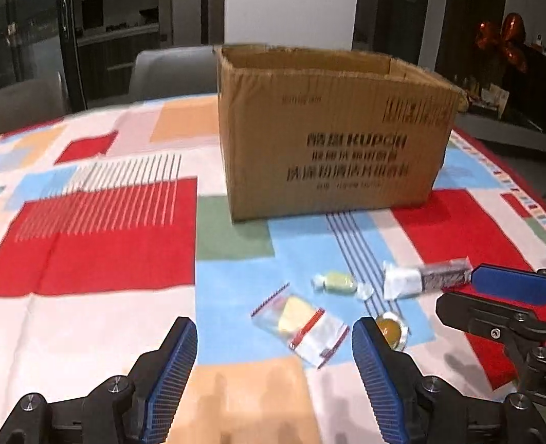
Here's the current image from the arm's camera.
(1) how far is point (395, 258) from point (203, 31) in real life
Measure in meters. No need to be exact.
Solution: Just about 1.36 m.
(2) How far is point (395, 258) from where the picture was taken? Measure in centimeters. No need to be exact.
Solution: Depth: 29 cm.
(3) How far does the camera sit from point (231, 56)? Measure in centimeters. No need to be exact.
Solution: Depth: 33 cm.
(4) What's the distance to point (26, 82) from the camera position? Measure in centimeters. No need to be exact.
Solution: The depth is 58 cm.
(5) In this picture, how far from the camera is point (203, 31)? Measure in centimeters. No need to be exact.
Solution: 122 cm from the camera.
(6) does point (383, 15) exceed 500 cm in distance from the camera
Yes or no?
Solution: no
